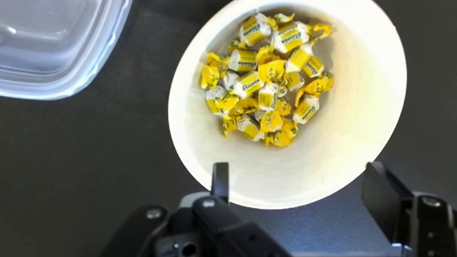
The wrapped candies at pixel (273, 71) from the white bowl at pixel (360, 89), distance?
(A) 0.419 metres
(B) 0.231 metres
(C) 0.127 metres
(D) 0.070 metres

D

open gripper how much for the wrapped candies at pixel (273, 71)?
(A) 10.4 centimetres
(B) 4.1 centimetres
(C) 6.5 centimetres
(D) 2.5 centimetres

A

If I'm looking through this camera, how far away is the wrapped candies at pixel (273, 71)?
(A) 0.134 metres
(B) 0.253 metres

B

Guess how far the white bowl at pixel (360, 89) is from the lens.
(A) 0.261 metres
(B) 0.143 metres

A

